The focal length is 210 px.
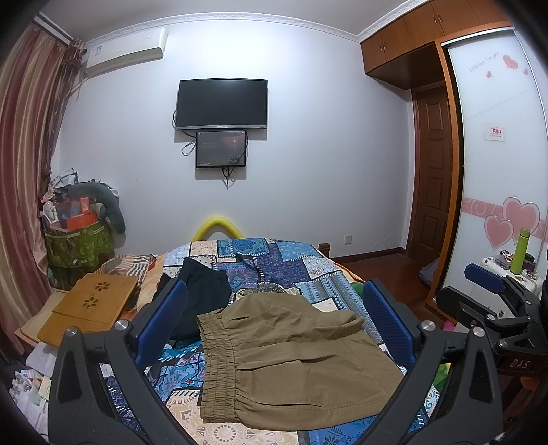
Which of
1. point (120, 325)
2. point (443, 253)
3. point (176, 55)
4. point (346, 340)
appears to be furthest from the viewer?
point (176, 55)

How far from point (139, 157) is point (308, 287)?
5.233ft

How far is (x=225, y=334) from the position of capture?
398 mm

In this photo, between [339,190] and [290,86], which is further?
[339,190]

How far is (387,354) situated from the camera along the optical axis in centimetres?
35.3

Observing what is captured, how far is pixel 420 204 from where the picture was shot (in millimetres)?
1945

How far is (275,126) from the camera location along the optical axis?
1.62m

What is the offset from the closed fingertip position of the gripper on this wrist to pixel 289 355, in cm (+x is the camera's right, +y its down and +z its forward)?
(2.6, 20.7, 18.8)

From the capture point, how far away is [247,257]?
93.1 centimetres

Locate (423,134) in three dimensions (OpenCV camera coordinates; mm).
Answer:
(1645, -954, 1757)

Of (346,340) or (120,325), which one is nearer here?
(120,325)

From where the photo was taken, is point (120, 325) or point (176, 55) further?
point (176, 55)

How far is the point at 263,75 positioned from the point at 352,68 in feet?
3.13

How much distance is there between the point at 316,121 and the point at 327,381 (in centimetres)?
184.9

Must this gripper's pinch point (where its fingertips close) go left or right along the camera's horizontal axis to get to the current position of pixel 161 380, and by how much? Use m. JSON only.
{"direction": "left", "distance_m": 0.247}

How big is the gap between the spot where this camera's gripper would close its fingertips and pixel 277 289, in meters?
0.58

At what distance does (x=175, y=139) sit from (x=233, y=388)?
1.69 metres

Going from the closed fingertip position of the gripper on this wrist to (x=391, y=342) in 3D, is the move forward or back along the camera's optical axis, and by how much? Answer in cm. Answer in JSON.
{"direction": "back", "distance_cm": 5.9}

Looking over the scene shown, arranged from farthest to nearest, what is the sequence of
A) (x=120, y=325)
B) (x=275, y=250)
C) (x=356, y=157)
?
(x=356, y=157)
(x=275, y=250)
(x=120, y=325)

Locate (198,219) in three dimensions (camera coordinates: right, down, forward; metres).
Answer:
(-0.635, -0.010, 1.655)

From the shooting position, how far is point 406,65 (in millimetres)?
1244

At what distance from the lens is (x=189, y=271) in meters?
0.67

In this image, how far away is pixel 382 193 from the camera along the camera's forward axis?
6.686ft

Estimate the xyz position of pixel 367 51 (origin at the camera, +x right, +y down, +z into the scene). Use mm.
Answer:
(964, -1774, 1505)

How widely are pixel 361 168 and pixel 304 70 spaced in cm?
109.5

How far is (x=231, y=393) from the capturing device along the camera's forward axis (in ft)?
0.73

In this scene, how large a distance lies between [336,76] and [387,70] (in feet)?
1.83
